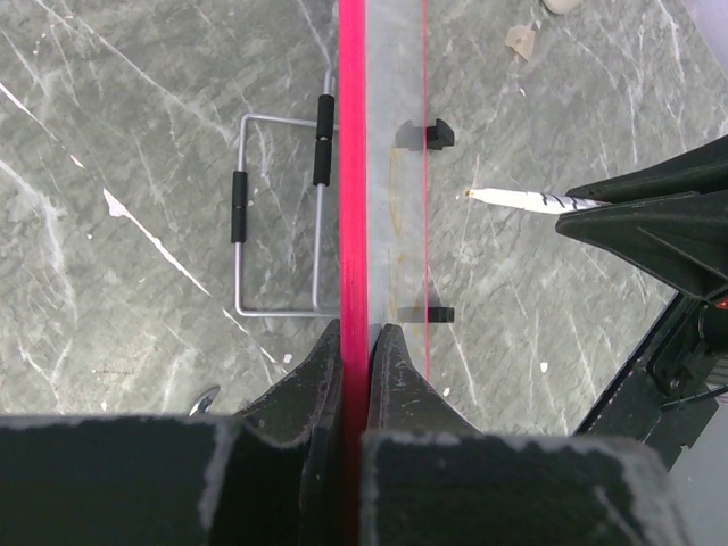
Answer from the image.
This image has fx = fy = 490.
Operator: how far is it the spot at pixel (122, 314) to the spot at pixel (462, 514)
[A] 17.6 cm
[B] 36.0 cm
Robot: [B] 36.0 cm
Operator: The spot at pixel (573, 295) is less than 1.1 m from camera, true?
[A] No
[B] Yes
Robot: [B] Yes
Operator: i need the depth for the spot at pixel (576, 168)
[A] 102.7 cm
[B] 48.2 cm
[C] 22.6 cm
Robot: [B] 48.2 cm
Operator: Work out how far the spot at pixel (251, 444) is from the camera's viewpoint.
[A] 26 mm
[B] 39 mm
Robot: [B] 39 mm
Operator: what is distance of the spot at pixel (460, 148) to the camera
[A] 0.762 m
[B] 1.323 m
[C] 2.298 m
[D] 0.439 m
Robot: [D] 0.439 m
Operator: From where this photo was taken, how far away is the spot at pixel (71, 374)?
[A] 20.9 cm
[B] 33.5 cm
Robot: [B] 33.5 cm
